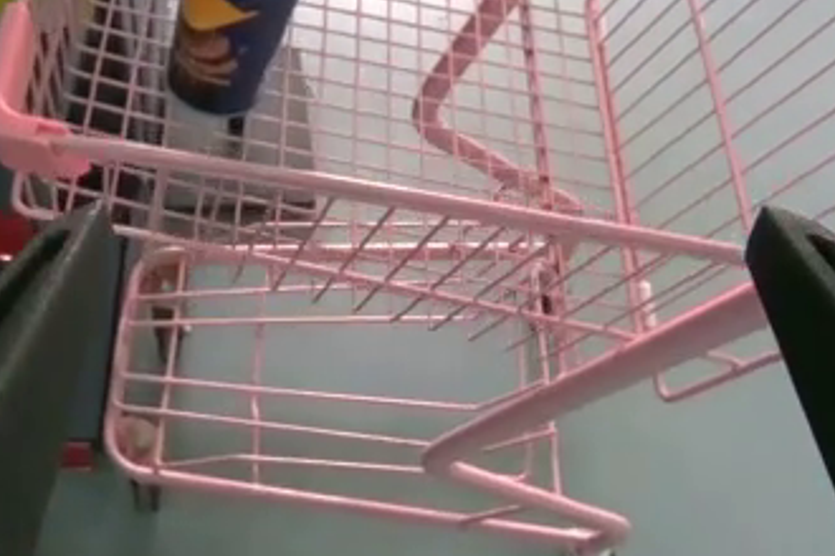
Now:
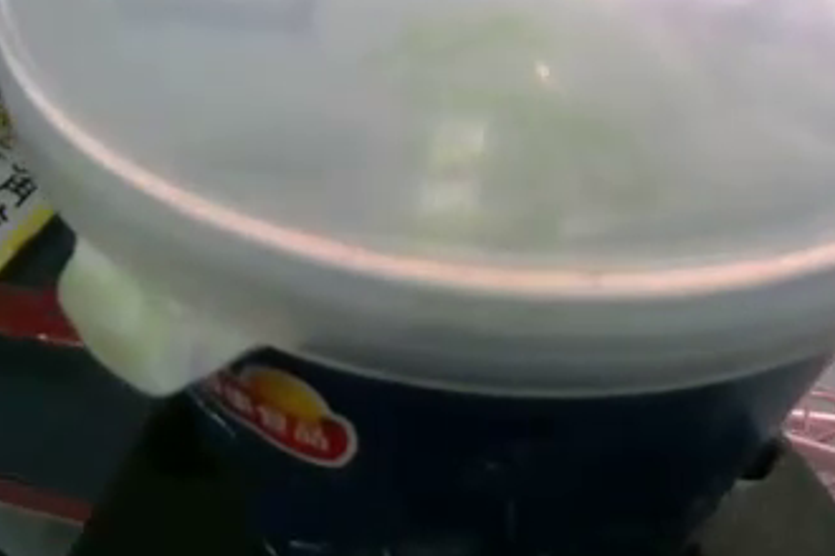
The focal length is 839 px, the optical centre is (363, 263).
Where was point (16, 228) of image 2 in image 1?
out of view
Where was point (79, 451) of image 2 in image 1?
out of view
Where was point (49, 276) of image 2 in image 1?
out of view
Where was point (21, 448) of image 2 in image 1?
out of view
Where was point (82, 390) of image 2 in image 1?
out of view
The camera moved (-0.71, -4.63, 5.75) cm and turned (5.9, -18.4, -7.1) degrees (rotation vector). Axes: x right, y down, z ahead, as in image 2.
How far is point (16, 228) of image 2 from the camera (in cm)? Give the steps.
Same point in image 1: out of view, so can't triangulate
Depth ≈ 62.3 cm
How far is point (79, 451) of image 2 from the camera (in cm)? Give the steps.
Same point in image 1: out of view, so can't triangulate
Depth ≈ 97.1 cm
